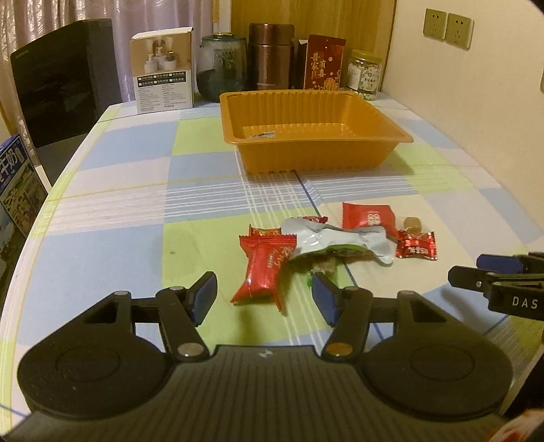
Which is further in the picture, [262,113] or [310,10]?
[310,10]

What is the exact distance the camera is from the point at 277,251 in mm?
210

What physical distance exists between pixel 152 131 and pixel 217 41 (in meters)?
0.243

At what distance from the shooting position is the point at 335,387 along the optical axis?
0.046 metres

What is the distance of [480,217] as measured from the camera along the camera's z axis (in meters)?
0.300

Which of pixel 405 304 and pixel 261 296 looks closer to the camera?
pixel 405 304

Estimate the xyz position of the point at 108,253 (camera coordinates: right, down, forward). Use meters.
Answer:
(-0.167, 0.040, 0.230)

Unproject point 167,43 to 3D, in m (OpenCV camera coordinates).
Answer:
(-0.201, -0.352, 0.405)

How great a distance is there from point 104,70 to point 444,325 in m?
0.959

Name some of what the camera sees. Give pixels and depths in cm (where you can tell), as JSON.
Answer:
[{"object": "brown flask", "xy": [270, 57], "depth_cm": 51.0}, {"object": "white carton", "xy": [163, 69], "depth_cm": 44.4}, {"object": "red box", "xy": [323, 68], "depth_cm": 56.0}, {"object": "clear jar", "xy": [363, 74]}, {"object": "dark glass jar", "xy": [221, 69]}]

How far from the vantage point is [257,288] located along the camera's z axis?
7.47 inches

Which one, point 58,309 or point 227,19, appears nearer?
point 58,309

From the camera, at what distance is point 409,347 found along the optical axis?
54mm

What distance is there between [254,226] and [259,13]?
57.5cm

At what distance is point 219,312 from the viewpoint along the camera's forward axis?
0.198 metres

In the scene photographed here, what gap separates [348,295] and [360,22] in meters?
0.796

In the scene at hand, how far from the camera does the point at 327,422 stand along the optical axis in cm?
3.6

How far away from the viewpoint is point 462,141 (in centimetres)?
47.1
